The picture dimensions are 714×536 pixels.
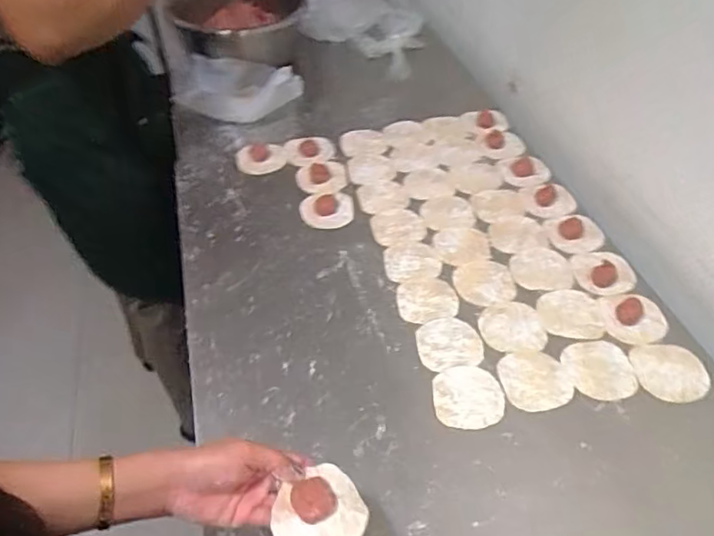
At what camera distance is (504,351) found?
0.699 meters

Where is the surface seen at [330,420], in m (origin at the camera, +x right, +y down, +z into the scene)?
(-0.030, 0.171, 0.638)

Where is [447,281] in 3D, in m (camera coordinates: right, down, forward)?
(0.124, 0.018, 0.779)

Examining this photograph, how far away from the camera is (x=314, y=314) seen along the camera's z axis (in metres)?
0.747

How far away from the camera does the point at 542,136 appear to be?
104.9 cm

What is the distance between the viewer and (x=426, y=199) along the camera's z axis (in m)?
0.904

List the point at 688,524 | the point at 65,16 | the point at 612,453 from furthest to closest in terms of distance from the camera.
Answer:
the point at 65,16, the point at 612,453, the point at 688,524

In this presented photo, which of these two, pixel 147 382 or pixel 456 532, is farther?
pixel 147 382

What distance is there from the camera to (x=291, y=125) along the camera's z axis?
1040mm

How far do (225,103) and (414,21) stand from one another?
503mm

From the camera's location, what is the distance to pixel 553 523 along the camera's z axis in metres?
0.558

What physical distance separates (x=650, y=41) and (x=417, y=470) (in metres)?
0.651

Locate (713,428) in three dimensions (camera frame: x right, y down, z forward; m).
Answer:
(0.380, 0.171, 0.607)

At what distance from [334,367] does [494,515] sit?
9.49 inches

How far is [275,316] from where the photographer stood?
29.01 inches

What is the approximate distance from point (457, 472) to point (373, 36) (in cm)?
109.4

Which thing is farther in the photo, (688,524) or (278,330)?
(278,330)

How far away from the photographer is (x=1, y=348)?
159.3cm

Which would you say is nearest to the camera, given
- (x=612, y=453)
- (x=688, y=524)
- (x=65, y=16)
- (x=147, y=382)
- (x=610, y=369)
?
(x=688, y=524)

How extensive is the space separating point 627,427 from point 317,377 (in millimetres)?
350

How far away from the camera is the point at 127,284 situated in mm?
1272

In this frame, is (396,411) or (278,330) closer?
(396,411)

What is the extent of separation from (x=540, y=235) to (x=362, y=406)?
1.256 ft
